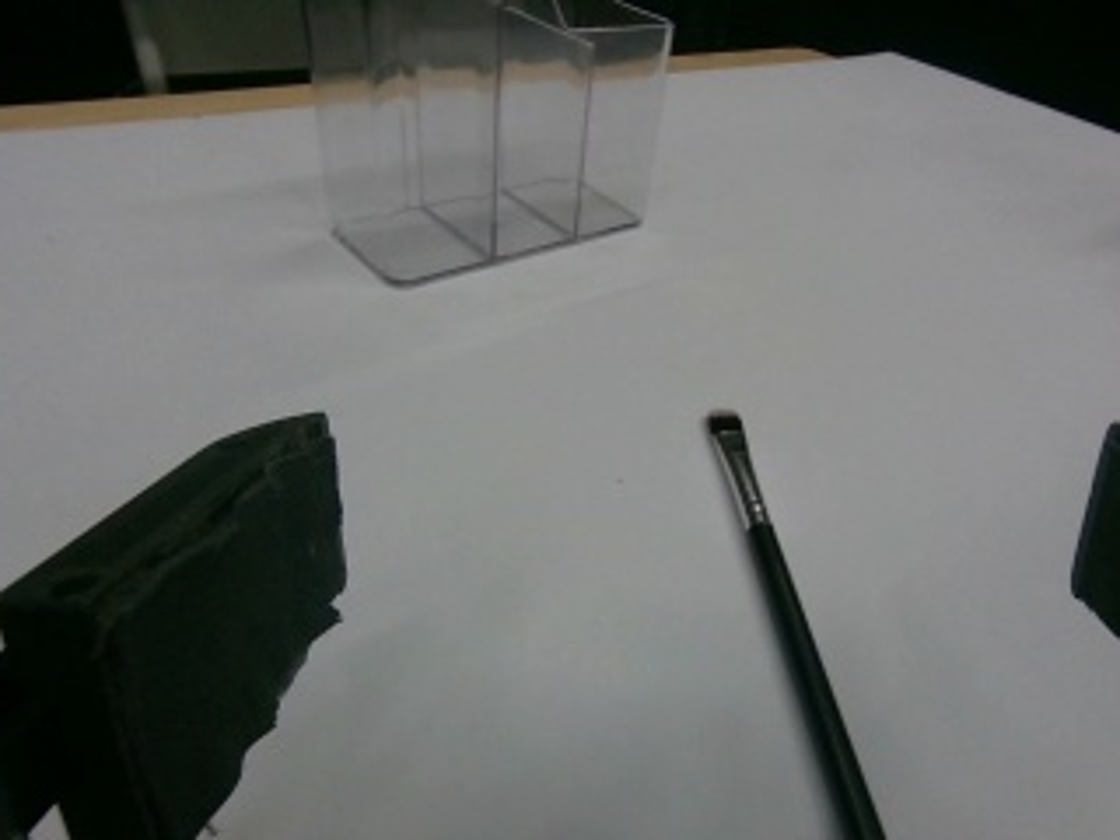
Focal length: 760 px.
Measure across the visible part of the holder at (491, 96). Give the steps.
Physical size ≈ 13.1 cm
Edges: (323, 141), (652, 141)
Size in pixels = 652 − 323 = 329 px
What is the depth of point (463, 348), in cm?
25.9
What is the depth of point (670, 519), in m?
0.210
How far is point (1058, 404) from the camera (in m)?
0.284
